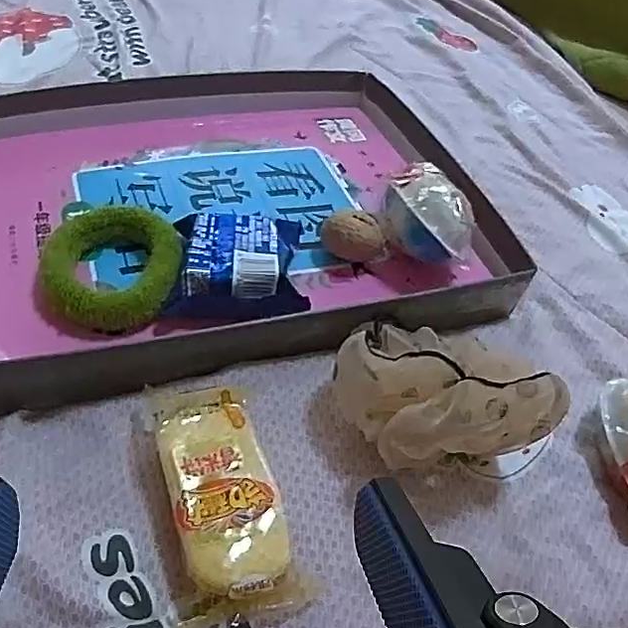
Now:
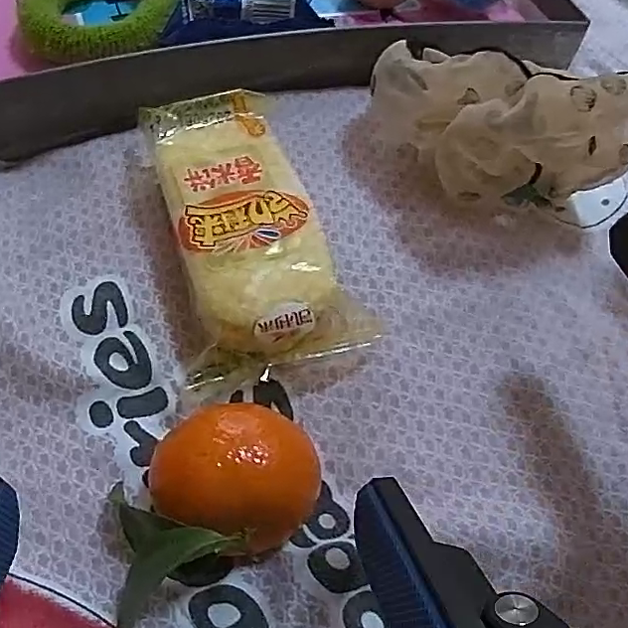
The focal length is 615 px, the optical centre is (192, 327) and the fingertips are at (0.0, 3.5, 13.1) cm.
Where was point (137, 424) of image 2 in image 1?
out of view
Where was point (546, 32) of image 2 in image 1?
[495, 286]
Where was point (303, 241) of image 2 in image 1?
[268, 524]
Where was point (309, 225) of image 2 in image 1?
[274, 509]
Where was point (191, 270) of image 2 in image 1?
[184, 542]
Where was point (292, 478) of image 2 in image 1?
out of view
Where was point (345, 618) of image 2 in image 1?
out of view
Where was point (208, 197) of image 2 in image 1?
[198, 483]
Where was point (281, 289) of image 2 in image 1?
[250, 563]
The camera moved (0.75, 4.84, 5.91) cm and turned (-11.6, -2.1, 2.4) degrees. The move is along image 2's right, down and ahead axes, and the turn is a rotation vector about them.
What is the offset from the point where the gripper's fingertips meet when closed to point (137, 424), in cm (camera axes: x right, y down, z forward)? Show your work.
Match in image 1: out of view, so can't triangulate
Estimated depth ~ 16.3 cm
Right of the camera = (x - centre x) * depth / focal length = (137 - 192) * 16.3 / 615 = -1.5 cm
Down from the camera = (y - centre y) * depth / focal length = (424 - 327) * 16.3 / 615 = 2.6 cm
From the fingertips = (right, down, depth) - fingertips = (-1.5, 2.6, 16.3) - (0.0, 3.5, 13.1) = (-1.5, -0.9, 3.2) cm
Between the fingers? no
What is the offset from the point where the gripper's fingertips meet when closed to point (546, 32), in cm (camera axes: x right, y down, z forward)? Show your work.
Match in image 1: (495, 286)
Lens distortion: too large to triangulate
Estimated depth ~ 22.6 cm
Right of the camera ~ 16.4 cm
Down from the camera ~ -13.7 cm
From the fingertips = (right, down, depth) - fingertips = (16.4, -13.7, 22.6) - (0.0, 3.5, 13.1) = (16.4, -17.2, 9.5) cm
Between the fingers? no
